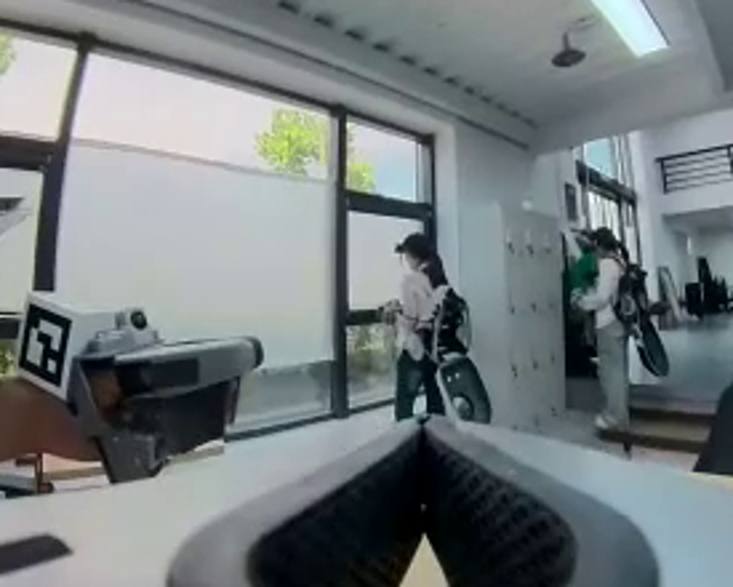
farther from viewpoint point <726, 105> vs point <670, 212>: Point <670, 212>
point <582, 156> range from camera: 14.1 ft
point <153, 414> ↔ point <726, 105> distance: 12.3 ft
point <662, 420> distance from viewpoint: 8.5 ft
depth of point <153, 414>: 1.0 ft
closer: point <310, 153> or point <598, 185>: Point <310, 153>
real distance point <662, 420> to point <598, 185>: 10.2 ft
